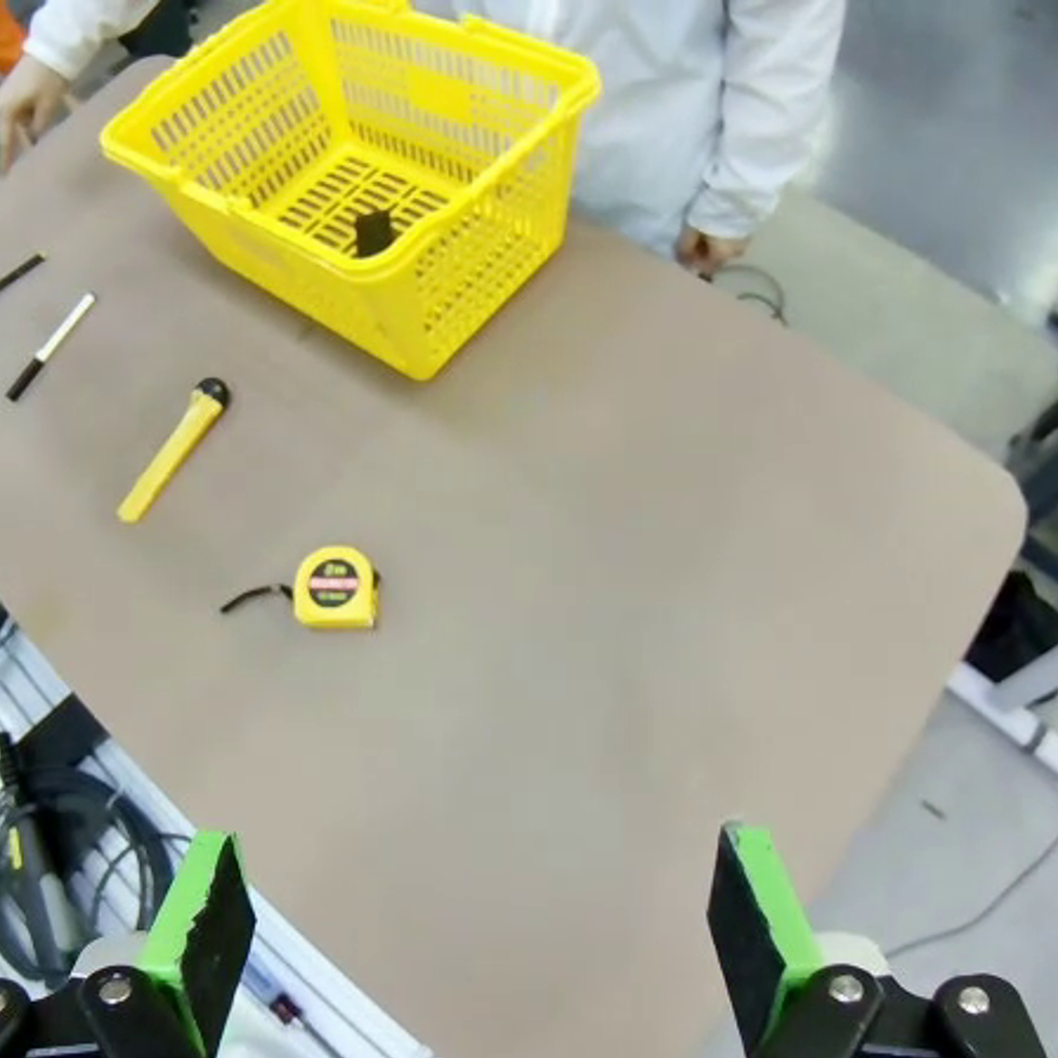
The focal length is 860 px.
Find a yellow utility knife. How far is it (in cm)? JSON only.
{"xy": [206, 402], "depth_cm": 69.6}
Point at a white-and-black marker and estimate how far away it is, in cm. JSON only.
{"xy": [81, 308], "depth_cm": 78.1}
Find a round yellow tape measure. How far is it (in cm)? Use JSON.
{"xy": [334, 591], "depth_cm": 61.0}
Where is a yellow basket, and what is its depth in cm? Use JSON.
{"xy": [317, 116], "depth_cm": 75.4}
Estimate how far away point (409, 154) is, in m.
0.75
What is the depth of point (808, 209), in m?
1.82
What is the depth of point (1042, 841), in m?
1.27
